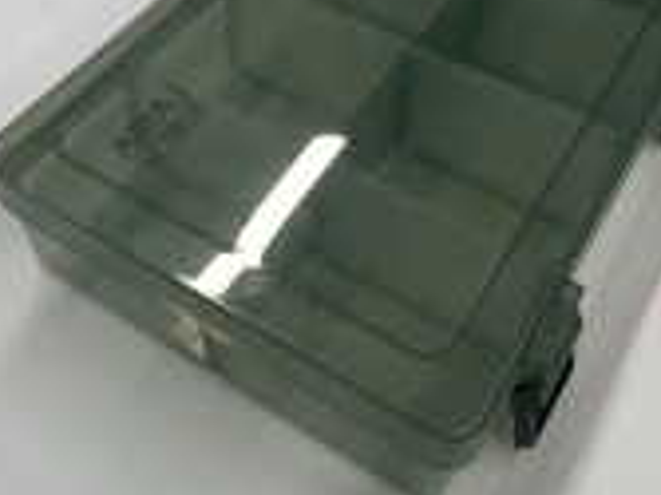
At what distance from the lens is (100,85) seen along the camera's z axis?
0.224 meters

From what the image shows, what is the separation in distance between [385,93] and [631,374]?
0.099m

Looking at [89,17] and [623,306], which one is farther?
[89,17]

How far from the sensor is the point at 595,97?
0.224 m

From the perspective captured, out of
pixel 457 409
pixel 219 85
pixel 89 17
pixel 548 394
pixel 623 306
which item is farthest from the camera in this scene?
pixel 89 17

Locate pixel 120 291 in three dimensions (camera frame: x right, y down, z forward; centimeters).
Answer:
(-5.4, 1.1, 22.1)

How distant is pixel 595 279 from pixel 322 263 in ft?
0.307

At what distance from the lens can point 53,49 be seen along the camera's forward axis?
11.60 inches

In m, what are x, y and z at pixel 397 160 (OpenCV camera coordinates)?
(0.020, -0.027, 0.263)

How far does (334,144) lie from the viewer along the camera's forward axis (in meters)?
0.218

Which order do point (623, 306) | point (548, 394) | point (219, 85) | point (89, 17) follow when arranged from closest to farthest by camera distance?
point (548, 394), point (623, 306), point (219, 85), point (89, 17)

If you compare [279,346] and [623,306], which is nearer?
[279,346]

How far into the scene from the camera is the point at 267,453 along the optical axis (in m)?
0.214

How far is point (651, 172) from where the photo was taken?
0.887ft

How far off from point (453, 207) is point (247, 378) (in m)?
0.081

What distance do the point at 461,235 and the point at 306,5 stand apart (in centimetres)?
9.2

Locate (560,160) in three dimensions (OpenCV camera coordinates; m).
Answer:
(0.056, -0.022, 0.212)

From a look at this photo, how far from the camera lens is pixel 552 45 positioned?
0.268 metres

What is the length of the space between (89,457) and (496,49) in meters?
0.175

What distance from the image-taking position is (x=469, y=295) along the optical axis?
0.188 metres

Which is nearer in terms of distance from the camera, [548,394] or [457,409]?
[457,409]

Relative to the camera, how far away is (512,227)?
7.85 inches

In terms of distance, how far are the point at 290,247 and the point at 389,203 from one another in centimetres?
2.7
